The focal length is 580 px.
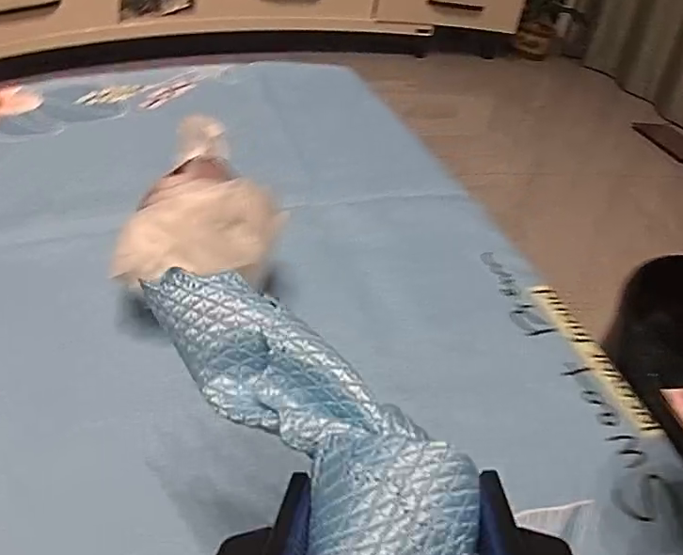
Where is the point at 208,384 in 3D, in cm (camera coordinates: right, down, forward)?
(-3.2, 2.5, 13.6)

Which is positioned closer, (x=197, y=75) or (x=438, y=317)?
(x=438, y=317)

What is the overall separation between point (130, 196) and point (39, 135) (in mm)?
130

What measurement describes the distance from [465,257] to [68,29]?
1.677 metres

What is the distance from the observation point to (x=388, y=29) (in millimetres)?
1907

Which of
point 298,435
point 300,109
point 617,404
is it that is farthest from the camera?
point 300,109

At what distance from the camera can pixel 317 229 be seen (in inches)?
13.07

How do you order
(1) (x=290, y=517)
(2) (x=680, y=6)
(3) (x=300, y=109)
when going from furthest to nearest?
(2) (x=680, y=6) > (3) (x=300, y=109) > (1) (x=290, y=517)

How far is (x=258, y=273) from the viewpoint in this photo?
0.252 m

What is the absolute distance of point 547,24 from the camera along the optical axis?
7.497 ft

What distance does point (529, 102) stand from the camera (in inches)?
72.88

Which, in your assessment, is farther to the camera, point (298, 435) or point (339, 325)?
point (339, 325)

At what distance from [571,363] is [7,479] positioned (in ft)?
0.856

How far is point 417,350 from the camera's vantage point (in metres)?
0.266

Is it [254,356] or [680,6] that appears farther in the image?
[680,6]

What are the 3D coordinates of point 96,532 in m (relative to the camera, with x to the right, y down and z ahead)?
(-0.089, 0.087, 0.177)

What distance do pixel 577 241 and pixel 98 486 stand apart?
1180mm

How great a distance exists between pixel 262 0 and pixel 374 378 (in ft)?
5.751

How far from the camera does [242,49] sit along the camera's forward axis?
1.810m

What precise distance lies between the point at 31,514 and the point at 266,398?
4.84 inches

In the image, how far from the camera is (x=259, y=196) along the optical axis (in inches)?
10.15

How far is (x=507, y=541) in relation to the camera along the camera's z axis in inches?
3.47

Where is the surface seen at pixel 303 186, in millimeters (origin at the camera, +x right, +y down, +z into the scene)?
(-25, -58, 366)
